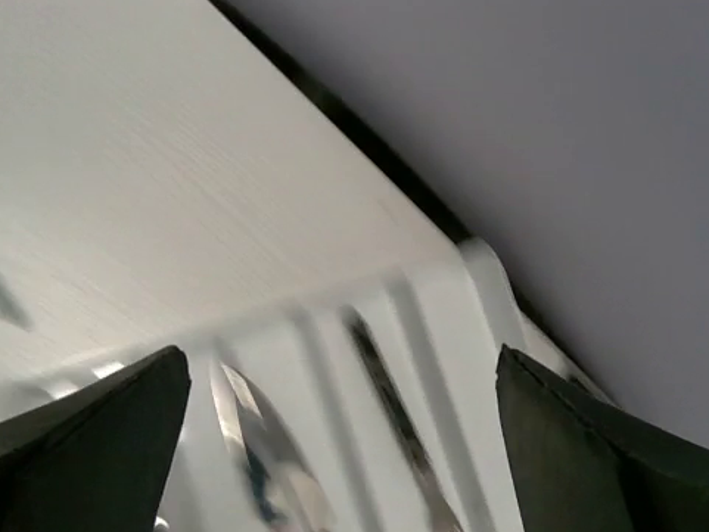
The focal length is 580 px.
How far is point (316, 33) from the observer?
43.3 cm

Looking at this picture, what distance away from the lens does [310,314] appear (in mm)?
409

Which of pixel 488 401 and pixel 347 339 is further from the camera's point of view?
pixel 488 401

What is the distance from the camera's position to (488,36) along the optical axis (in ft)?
1.12

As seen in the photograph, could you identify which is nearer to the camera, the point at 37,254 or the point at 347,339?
the point at 37,254

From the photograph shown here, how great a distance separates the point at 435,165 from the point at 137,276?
0.24 metres

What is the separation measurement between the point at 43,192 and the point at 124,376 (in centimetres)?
29.0

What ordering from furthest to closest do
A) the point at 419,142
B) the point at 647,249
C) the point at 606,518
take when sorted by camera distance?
1. the point at 419,142
2. the point at 647,249
3. the point at 606,518

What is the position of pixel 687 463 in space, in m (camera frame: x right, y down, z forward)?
(0.044, 0.026, 0.074)

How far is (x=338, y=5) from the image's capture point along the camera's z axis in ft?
1.31

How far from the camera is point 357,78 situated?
440 mm

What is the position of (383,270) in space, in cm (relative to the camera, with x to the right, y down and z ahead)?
(2.3, 0.4, 44.6)

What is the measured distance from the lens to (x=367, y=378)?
41.2 cm

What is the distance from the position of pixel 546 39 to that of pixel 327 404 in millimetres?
262

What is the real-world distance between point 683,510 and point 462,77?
1.145 feet

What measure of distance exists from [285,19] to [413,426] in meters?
0.32

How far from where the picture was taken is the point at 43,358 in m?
0.33

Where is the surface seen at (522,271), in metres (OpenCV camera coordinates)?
(0.143, 0.005, 0.489)

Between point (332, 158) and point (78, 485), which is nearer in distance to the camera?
point (78, 485)

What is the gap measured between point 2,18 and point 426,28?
271mm

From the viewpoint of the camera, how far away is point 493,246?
0.49 m

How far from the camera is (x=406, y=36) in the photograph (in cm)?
38.0

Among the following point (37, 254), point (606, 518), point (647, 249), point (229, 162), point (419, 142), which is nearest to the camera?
point (606, 518)
